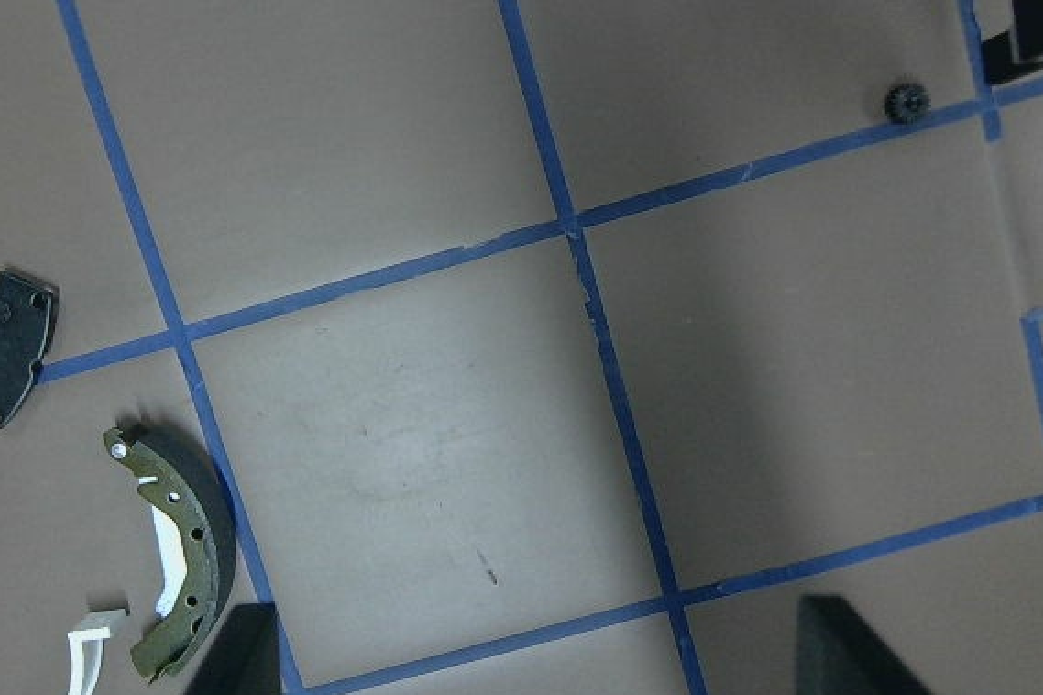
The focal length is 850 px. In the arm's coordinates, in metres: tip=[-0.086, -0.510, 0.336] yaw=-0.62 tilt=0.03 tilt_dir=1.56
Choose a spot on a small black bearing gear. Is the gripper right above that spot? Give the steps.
Small black bearing gear: pixel (908, 101)
Where the gripper would land: (503, 358)
Offset right in the image ≈ 0.227 m
Offset up in the image ≈ 0.142 m
Image right, in the arm's axes = (cos(yaw), sin(yaw)) = (cos(-0.62), sin(-0.62)) = (0.814, -0.581)
Image up, in the arm's axes = (-sin(yaw), cos(yaw)) = (0.581, 0.814)
Move = offset right × image right + offset up × image up = 0.227 × (0.814, -0.581) + 0.142 × (0.581, 0.814) = (0.267, -0.016) m
New position = tip + move = (-0.086, -0.510) + (0.267, -0.016) = (0.181, -0.526) m
Length of the move = √(0.267² + (-0.016)²) = 0.267 m
Lined up (within 0.02 m)? 0.267 ≥ 0.02, so no
